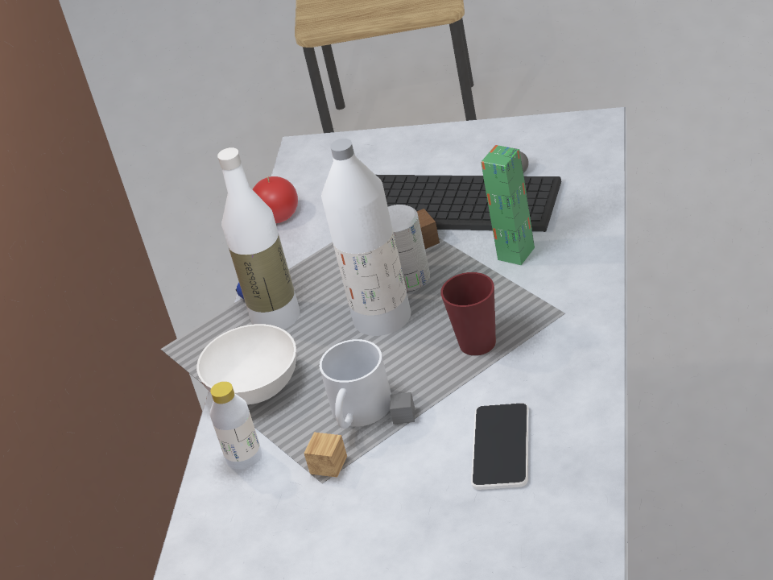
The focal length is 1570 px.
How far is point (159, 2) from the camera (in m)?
5.313
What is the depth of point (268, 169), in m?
4.393
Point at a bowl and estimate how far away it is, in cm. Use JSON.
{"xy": [250, 361], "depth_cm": 229.6}
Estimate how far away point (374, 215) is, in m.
2.179
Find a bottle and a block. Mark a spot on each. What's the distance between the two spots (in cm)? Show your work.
Bottle: pixel (256, 249), depth ≈ 225.8 cm
Block: pixel (402, 408), depth ≈ 213.3 cm
Difference across the image ≈ 30.3 cm
Depth difference = 225.8 - 213.3 = 12.5 cm
Distance = √(difference across the image² + depth difference²) = √(30.3² + 12.5²) = 32.8 cm
